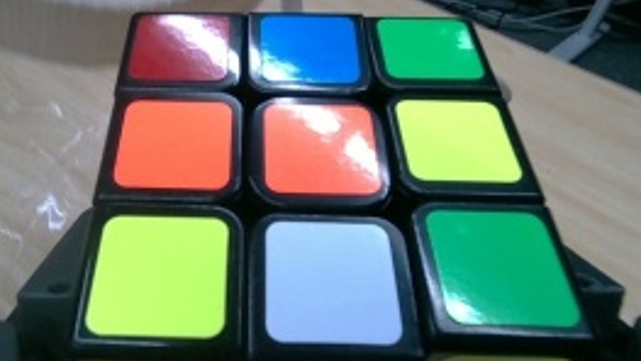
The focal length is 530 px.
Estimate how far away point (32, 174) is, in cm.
28.8
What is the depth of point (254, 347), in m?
0.062
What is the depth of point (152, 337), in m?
0.063
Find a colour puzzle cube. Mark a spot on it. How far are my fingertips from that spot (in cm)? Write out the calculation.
Where the fingertips would meet: at (290, 223), depth ≈ 11.2 cm
Colour puzzle cube: at (330, 301), depth ≈ 6.5 cm
Forward = object depth - fingertip depth = 6.5 - 11.2 = -4.7 cm
Right of the fingertips ≈ 0.1 cm
Down from the fingertips ≈ 0.7 cm
Straight-line distance = √(forward² + right² + down²) = √((-4.7)² + 0.1² + 0.7²) = 4.8 cm
